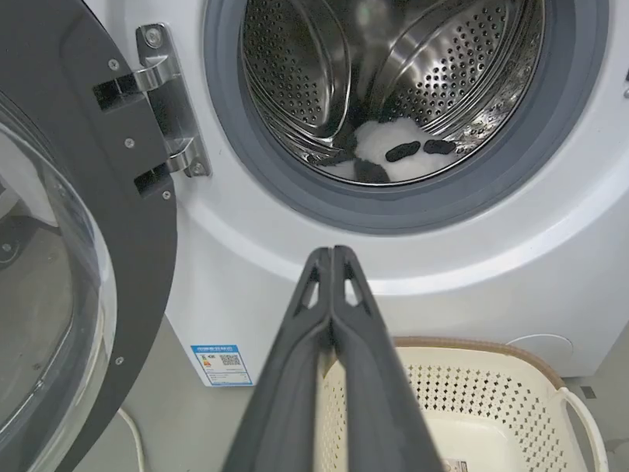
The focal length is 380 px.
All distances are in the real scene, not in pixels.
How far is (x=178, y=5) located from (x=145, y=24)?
0.112 ft

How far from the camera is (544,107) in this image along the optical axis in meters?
0.372

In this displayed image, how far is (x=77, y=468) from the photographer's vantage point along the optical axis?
583 mm

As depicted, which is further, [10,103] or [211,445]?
[211,445]

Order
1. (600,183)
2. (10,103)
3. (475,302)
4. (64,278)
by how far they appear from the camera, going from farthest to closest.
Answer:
1. (475,302)
2. (600,183)
3. (64,278)
4. (10,103)

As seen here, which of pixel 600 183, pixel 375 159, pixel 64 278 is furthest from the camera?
pixel 375 159

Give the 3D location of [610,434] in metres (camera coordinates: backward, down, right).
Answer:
(-0.527, 0.300, 0.448)

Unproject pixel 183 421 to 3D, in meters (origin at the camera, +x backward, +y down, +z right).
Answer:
(-0.627, 0.308, -0.217)

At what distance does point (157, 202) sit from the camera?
36.4 cm

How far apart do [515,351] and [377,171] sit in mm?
314

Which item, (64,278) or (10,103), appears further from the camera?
(64,278)

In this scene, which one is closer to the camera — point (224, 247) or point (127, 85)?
point (127, 85)

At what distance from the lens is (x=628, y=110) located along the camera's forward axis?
34.8cm

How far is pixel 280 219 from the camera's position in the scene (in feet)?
1.490

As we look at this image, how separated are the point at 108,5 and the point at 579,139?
44.9cm

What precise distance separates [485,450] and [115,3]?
2.232ft

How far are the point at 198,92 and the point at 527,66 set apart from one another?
33.9 centimetres

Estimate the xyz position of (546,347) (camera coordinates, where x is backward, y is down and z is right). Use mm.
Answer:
(-523, 160, 335)

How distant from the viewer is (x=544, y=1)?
0.339 meters

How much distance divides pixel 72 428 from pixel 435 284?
1.276ft

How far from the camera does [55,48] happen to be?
26.9 centimetres

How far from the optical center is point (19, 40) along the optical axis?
252mm

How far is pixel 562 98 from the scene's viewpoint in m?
0.347
